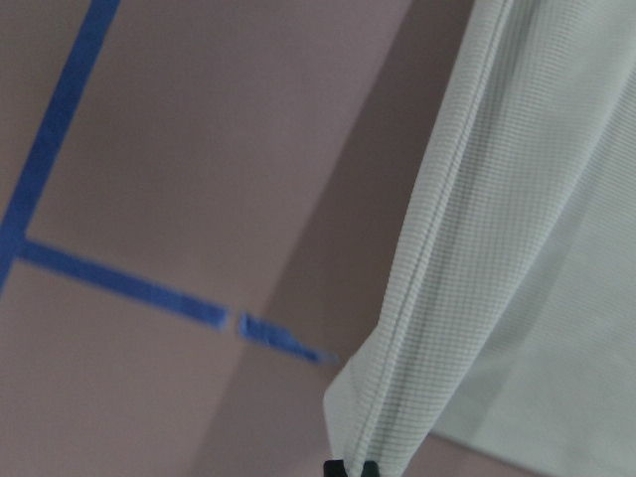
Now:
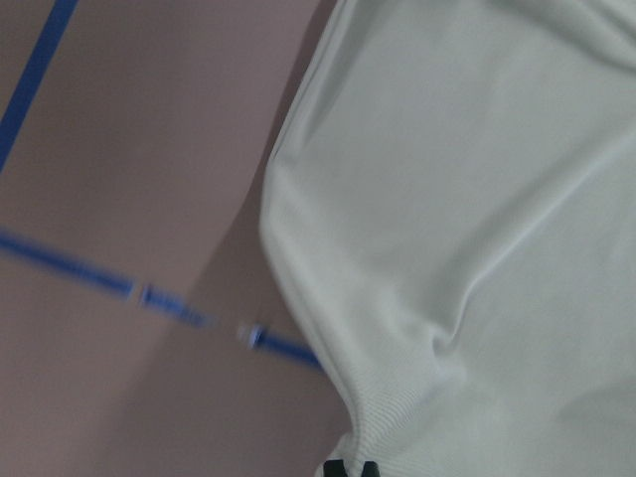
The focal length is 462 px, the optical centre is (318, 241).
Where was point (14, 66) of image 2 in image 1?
[52, 47]
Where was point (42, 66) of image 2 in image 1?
[89, 45]
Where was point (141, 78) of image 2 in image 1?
[221, 54]
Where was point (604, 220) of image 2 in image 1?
out of view
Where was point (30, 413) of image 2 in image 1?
out of view
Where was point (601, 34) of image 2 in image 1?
out of view
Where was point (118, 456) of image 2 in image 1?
out of view
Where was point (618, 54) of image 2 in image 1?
out of view
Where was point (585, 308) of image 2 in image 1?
out of view
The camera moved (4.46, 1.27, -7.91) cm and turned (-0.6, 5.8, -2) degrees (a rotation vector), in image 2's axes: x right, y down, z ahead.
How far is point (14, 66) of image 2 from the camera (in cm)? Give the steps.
Match in image 1: (52, 47)
Lens distortion: small
Corrected for the turn = (52, 47) rotated by (0.6, -5.8, 2) degrees = (-8, 17)
Parallax in y = 17 - 66 = -49 px
Pixels from centre = 17 - 241 = -224 px
Depth = (focal length * move down - pixels from centre * move ahead) / parallax = (462 * 1.27 - (-224) * (-7.91)) / (-49) = (586.74 - 1771.84) / (-49) = -1185.1 / (-49) = 24.2 cm
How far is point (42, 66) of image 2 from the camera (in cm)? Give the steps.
Match in image 1: (89, 45)
Lens distortion: small
Corrected for the turn = (89, 45) rotated by (0.6, -5.8, 2) degrees = (34, 18)
Parallax in y = 18 - 66 = -48 px
Pixels from centre = 18 - 241 = -223 px
Depth = (focal length * move down - pixels from centre * move ahead) / parallax = (462 * 1.27 - (-223) * (-7.91)) / (-48) = (586.74 - 1763.93) / (-48) = -1177.19 / (-48) = 24.5 cm
